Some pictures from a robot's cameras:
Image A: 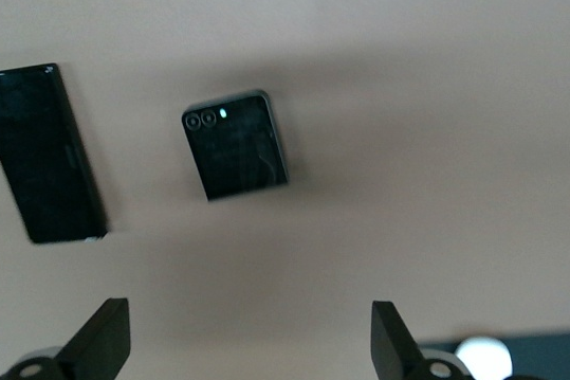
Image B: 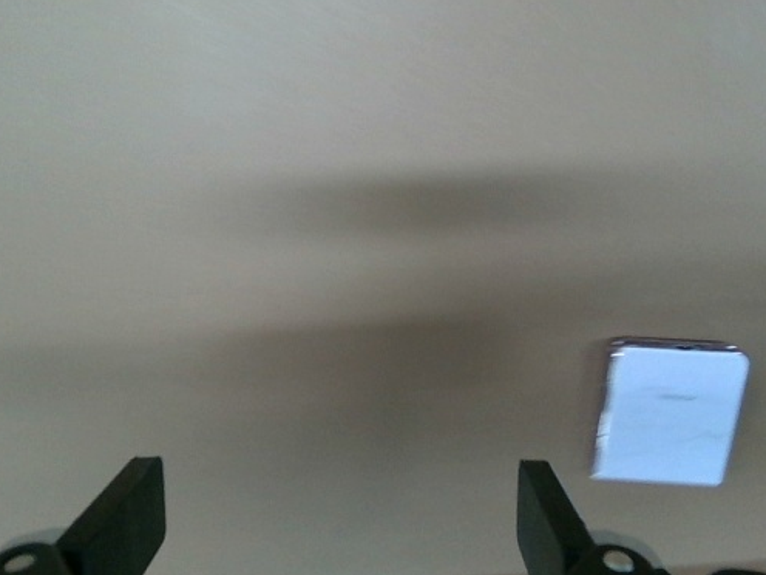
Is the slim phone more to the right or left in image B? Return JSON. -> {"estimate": "right"}
